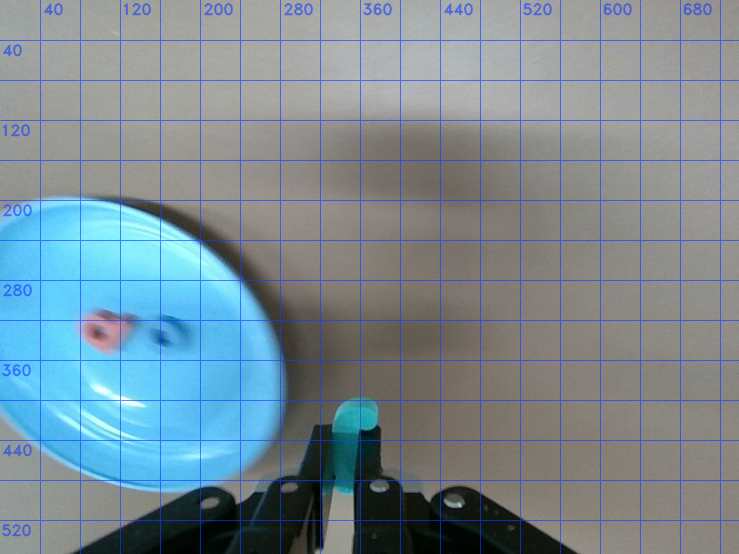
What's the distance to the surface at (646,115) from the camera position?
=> 20.8 cm
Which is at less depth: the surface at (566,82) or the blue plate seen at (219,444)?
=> the surface at (566,82)
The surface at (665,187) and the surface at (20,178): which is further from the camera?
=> the surface at (20,178)
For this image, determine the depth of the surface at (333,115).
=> 22.2 cm
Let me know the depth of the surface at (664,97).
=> 20.4 cm
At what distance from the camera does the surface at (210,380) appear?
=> 28.3 cm
